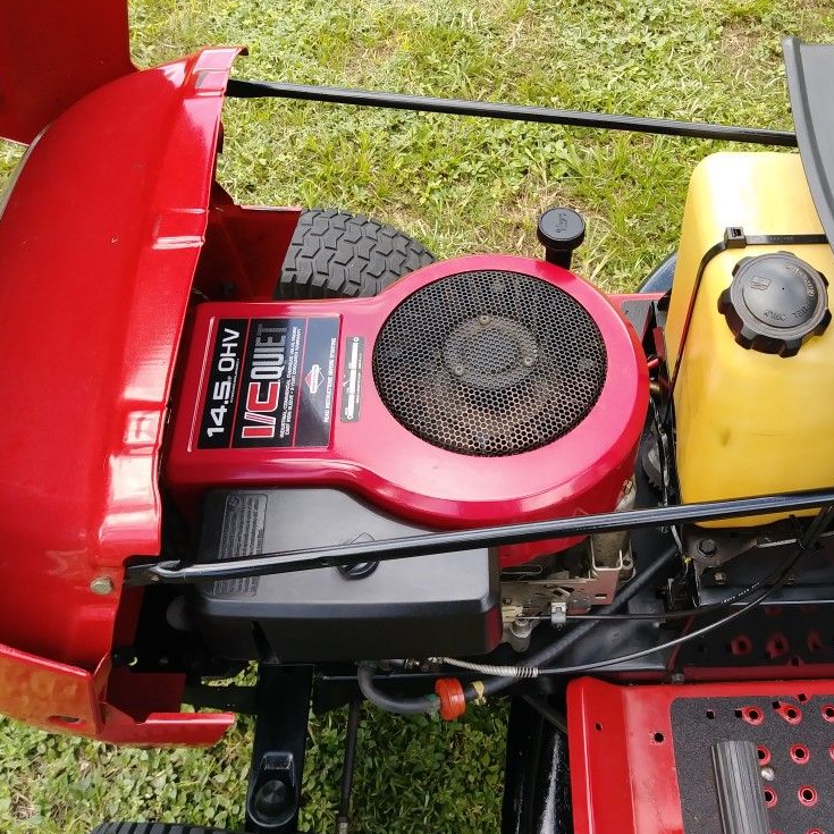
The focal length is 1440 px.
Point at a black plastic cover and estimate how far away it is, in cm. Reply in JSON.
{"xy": [334, 592], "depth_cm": 115.9}
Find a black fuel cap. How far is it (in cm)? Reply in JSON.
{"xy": [775, 302], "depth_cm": 118.4}
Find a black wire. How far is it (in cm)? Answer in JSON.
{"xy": [767, 584], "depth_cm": 129.7}
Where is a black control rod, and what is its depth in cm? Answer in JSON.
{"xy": [539, 529], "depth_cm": 112.2}
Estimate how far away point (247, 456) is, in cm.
119.3
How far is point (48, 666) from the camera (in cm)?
108.6
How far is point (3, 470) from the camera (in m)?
1.12
